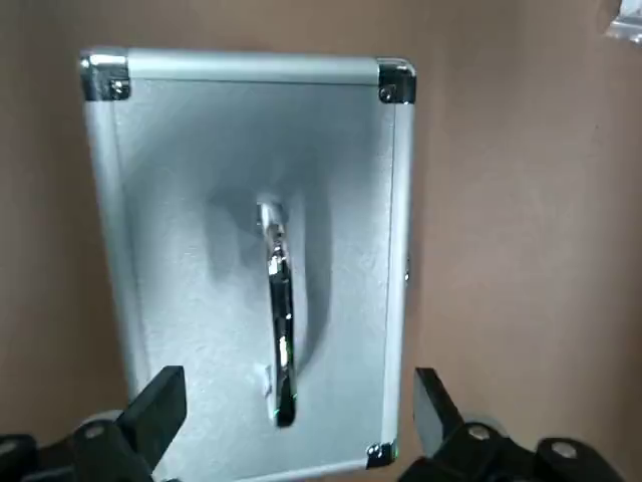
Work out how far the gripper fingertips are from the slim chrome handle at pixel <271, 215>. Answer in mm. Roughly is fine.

about 74 mm

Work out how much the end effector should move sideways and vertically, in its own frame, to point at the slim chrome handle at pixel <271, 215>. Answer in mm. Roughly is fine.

left 17 mm, then up 61 mm

